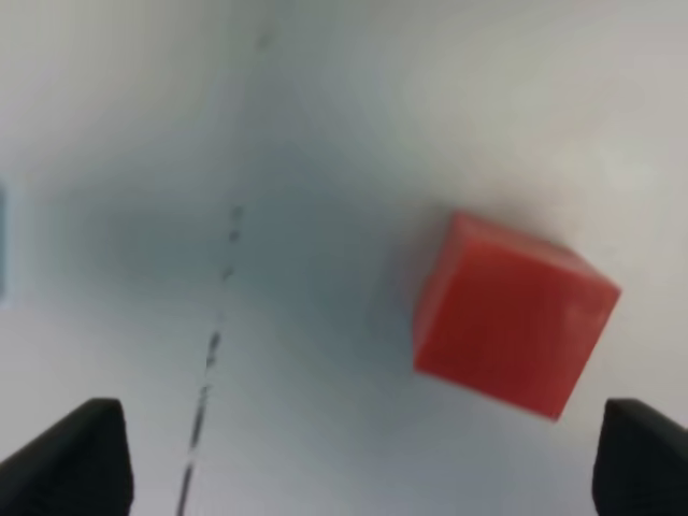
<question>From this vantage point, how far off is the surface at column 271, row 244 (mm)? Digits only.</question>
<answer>217</answer>
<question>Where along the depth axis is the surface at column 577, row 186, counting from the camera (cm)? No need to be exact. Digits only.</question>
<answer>21</answer>
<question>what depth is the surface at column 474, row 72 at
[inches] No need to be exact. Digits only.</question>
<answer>8</answer>
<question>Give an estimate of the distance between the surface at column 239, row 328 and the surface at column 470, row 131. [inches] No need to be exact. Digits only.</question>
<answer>4</answer>
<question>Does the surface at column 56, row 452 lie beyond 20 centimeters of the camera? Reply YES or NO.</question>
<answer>NO</answer>
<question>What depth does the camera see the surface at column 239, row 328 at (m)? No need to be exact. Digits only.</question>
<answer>0.23</answer>
